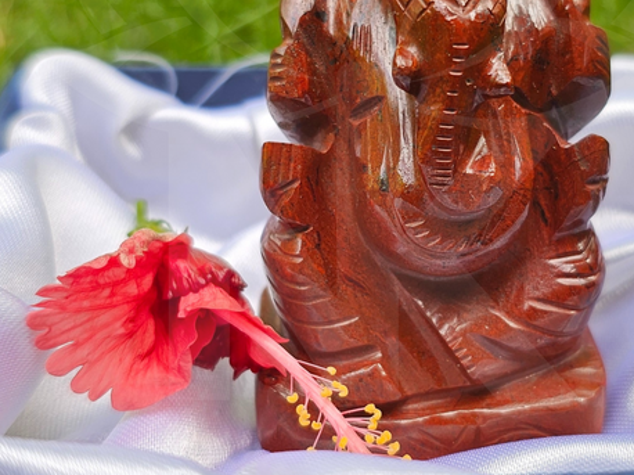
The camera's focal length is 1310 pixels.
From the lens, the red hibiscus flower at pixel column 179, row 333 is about 29.7 centimetres away.
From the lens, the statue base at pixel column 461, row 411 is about 31.0 centimetres away.
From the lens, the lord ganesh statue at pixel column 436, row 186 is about 29.1 centimetres away.
